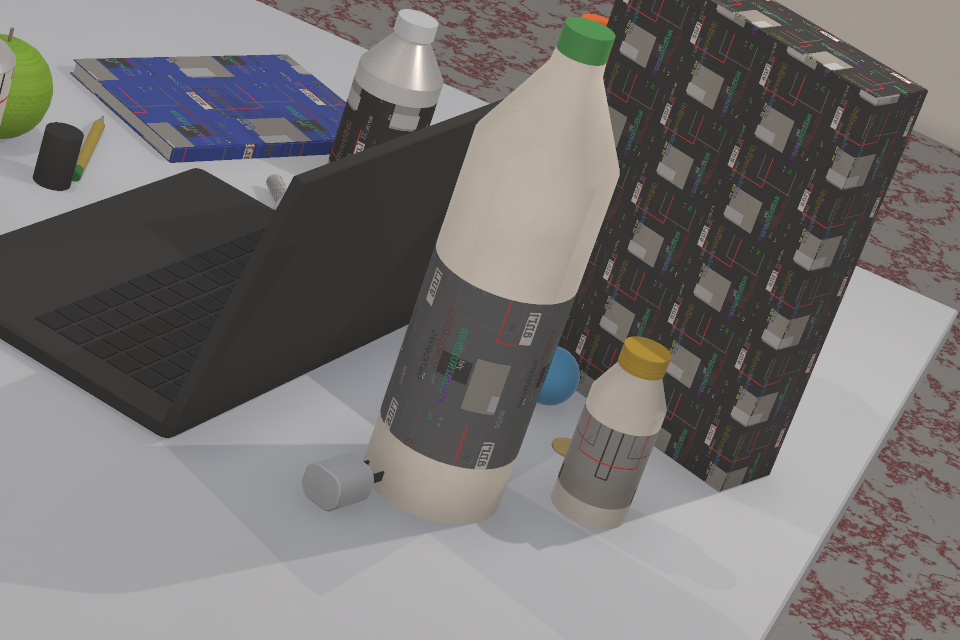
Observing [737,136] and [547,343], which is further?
[737,136]

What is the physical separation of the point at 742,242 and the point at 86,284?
0.42 m

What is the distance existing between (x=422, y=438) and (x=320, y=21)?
3200mm

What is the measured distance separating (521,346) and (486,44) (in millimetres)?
3353

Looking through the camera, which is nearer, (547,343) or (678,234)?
(547,343)

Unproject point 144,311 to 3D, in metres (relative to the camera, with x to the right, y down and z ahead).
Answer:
(-0.212, -0.005, 1.758)

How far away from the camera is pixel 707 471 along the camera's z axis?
1812 mm

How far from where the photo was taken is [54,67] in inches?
81.85

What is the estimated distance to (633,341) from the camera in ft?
5.55

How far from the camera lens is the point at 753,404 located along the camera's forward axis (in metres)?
1.78

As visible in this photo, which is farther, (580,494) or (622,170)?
(622,170)

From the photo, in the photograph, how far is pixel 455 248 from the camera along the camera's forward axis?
160.5 centimetres

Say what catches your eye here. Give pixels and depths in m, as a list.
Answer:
- bottle [499,288]: 1.596 m
- charger [339,481]: 1.626 m

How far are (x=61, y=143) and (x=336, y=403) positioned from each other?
0.29 meters

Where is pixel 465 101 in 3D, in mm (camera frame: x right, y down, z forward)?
(-12, -179, 2271)

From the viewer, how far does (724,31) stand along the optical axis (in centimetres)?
175.0

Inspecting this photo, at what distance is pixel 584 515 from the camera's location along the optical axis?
1714 millimetres

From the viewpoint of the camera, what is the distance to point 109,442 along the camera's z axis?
1.63 m
